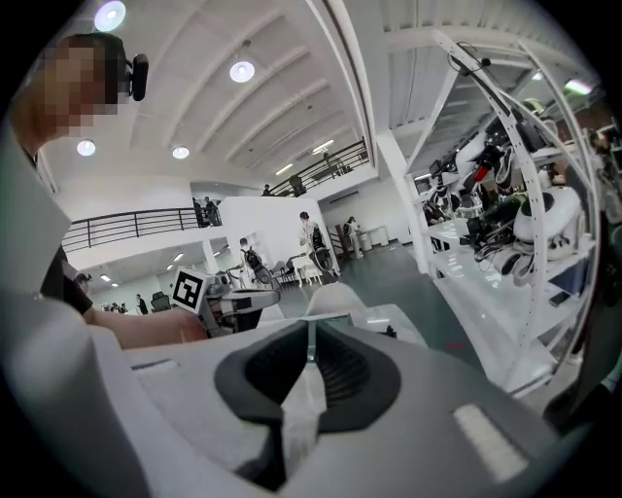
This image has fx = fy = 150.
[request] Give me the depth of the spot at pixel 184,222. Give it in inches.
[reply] 169.1 inches.
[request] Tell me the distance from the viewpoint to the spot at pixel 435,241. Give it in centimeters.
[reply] 266.4 centimeters.
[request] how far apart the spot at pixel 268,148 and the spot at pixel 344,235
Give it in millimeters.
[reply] 5500 millimeters.
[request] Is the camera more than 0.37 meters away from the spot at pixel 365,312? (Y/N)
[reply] Y.
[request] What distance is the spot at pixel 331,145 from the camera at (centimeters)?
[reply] 669.6 centimeters.
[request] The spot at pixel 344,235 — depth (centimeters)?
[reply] 537.2 centimeters.
